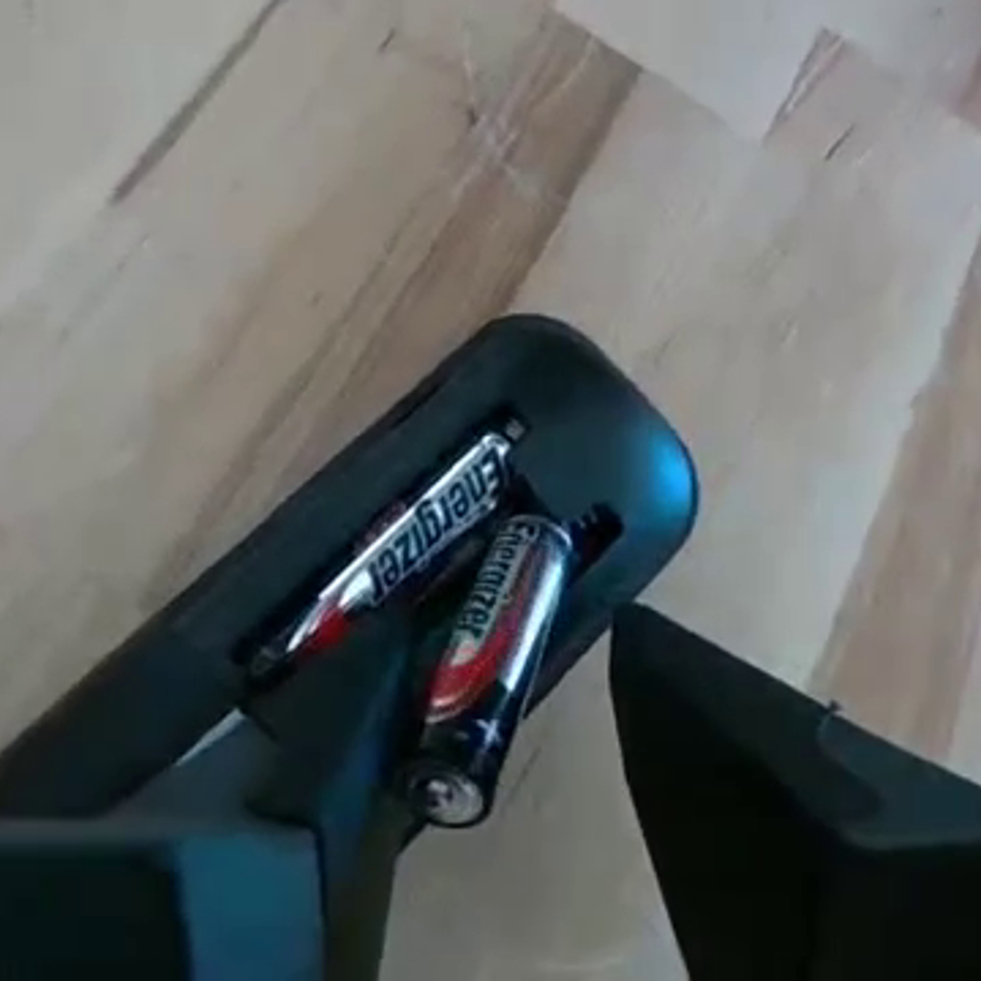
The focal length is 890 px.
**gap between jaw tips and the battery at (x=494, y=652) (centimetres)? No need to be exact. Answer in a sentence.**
It's 2 cm.

